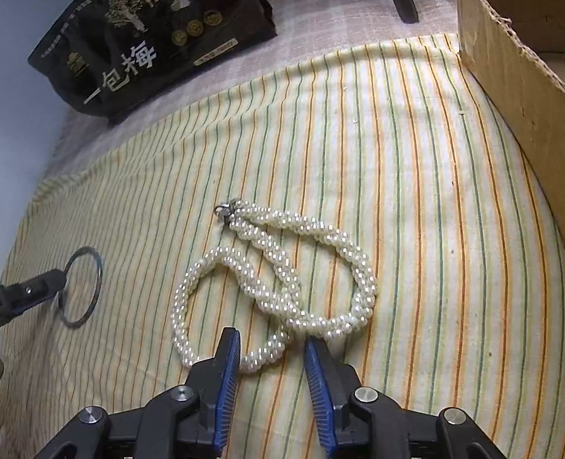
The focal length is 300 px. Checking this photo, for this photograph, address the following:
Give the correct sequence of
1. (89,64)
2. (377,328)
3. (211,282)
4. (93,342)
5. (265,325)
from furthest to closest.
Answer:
(89,64), (93,342), (211,282), (265,325), (377,328)

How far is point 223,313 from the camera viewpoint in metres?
0.14

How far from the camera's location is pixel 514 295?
88 mm

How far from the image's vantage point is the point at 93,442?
0.149 feet

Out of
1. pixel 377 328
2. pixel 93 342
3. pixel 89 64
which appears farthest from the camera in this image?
pixel 89 64

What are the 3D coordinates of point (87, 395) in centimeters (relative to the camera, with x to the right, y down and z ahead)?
(-14.0, 11.7, 15.9)

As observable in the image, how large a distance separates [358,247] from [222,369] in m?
0.07

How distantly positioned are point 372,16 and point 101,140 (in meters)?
0.32

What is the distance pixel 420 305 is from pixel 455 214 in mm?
41

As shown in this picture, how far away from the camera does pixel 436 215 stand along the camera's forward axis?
115mm

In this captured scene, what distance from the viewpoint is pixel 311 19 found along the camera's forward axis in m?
0.23

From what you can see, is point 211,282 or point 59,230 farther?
point 59,230

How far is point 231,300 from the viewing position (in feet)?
0.46

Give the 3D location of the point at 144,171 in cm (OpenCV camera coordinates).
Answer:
(-10.7, -4.8, 21.7)

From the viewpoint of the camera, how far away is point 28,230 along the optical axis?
0.32 metres

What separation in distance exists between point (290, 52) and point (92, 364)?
278 mm

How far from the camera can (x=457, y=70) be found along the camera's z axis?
13.7cm

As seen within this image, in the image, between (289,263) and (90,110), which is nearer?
(289,263)

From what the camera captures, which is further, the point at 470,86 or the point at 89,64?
the point at 89,64

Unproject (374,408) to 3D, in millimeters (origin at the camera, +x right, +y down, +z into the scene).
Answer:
(25, 45, 65)

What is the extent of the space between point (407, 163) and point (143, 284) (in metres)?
0.16

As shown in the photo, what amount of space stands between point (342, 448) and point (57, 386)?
0.25 meters

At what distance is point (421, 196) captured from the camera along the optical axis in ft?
0.40
